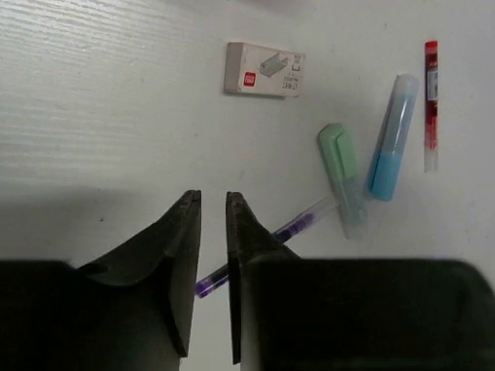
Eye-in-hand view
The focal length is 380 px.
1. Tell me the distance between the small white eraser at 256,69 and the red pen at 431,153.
0.273 meters
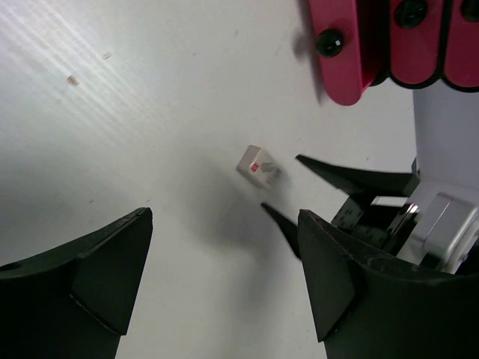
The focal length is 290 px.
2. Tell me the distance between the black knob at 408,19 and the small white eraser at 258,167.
0.218 meters
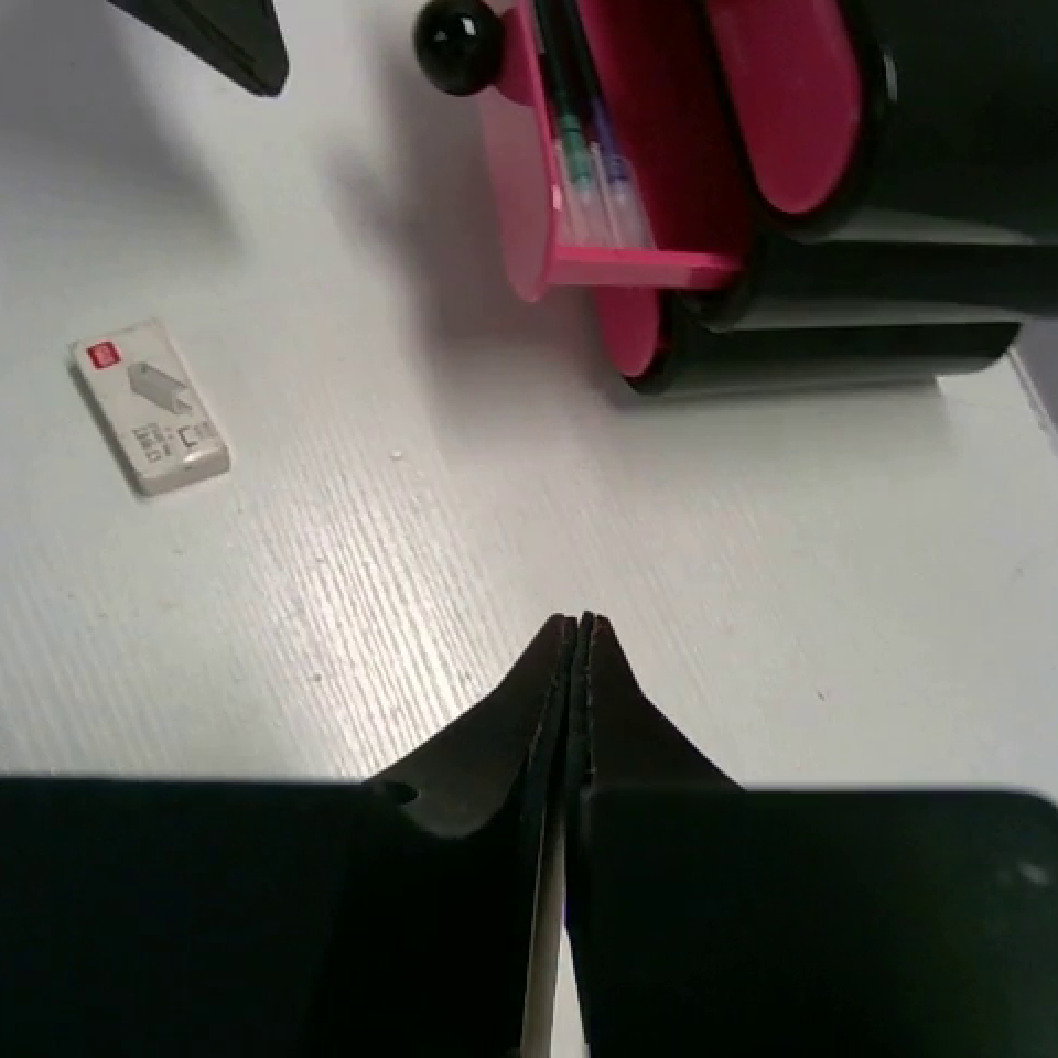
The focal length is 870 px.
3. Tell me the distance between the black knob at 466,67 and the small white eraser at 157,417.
0.156 meters
